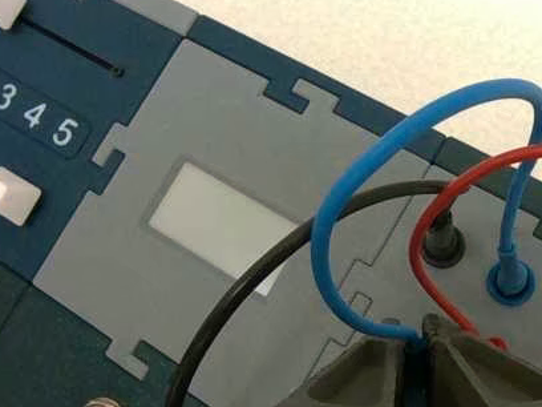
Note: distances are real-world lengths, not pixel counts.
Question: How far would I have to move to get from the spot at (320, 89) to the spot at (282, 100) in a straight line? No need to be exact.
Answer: approximately 13 mm

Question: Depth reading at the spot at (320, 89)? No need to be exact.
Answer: approximately 188 mm

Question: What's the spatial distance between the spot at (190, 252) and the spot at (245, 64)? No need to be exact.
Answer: approximately 66 mm

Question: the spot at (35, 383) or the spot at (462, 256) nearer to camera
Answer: the spot at (462, 256)

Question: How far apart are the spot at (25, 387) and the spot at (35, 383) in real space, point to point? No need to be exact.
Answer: approximately 4 mm

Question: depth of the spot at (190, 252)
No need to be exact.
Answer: approximately 191 mm

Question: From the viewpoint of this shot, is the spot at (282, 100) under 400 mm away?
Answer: yes

